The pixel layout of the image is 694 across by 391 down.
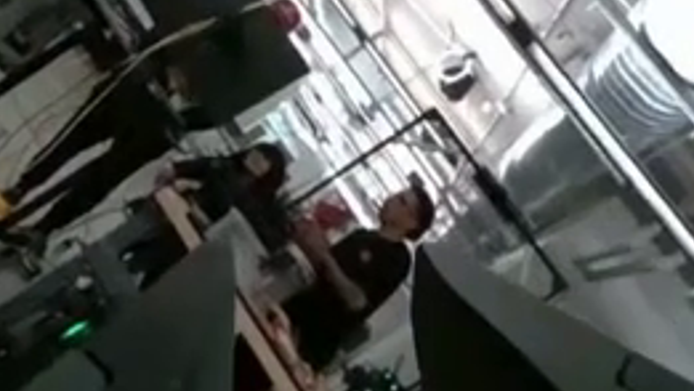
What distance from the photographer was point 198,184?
3333mm

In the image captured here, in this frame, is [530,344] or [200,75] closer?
[530,344]

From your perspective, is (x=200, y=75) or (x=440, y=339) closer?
(x=440, y=339)

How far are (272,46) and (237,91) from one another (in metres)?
0.219

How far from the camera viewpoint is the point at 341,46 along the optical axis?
5301mm

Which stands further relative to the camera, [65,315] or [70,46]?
[70,46]

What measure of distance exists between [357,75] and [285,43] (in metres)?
2.037

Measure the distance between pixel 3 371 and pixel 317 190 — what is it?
2.431m

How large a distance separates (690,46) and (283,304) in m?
1.852

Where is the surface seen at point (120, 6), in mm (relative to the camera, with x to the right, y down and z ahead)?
(-864, -718, 3195)

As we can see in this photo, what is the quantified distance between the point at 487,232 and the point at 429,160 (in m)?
0.536

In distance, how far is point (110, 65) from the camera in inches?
130.34

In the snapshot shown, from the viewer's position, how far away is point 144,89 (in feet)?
10.694

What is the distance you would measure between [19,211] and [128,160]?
48.1 cm

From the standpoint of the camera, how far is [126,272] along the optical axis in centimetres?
293.4

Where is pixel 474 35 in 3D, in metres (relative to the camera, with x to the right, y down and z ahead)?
(0.739, -0.949, 5.204)

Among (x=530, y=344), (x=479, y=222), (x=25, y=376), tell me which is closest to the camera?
(x=530, y=344)

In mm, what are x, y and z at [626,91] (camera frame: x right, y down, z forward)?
(1259, -481, 4111)

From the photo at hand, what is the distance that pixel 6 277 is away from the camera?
3338 millimetres

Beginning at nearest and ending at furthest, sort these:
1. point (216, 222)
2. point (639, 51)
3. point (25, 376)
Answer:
point (25, 376) < point (216, 222) < point (639, 51)

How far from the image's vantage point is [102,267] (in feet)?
9.703

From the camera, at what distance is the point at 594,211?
568.7 cm

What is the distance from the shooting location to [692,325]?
525.0 centimetres
